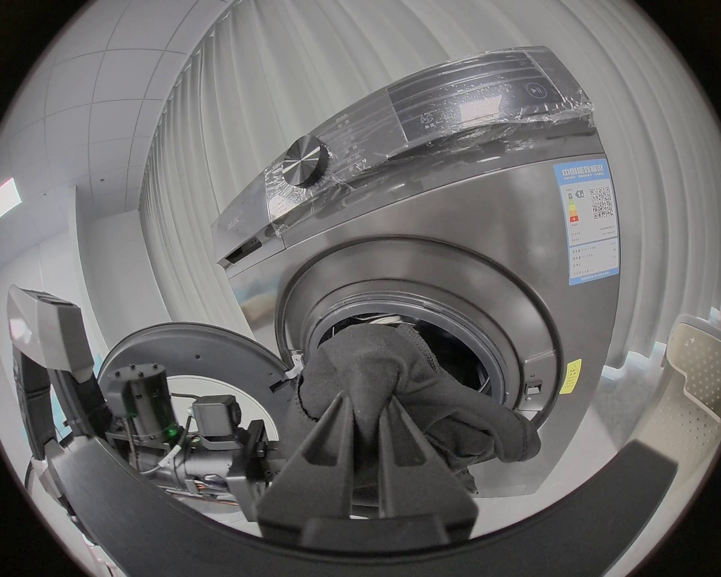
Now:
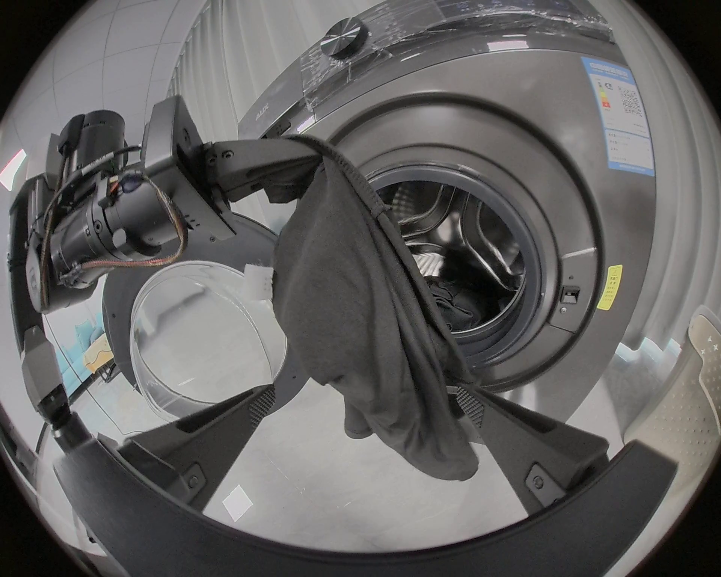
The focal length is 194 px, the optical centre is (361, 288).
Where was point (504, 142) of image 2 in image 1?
[463, 277]
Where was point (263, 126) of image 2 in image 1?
[235, 240]
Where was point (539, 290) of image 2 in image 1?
[503, 391]
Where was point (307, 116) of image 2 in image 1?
[276, 239]
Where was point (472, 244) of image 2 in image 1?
hidden
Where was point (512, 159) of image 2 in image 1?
[471, 291]
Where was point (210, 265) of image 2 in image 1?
[199, 378]
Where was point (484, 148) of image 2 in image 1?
[445, 283]
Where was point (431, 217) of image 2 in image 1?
hidden
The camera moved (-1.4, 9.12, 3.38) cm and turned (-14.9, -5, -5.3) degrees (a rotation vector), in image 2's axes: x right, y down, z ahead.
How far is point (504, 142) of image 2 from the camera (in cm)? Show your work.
Match in image 1: (463, 277)
Lens distortion: too large to triangulate
Estimated depth ≈ 13.0 cm
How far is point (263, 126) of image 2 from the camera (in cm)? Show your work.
Match in image 1: (235, 240)
Lens distortion: too large to triangulate
Estimated depth ≈ 24.1 cm
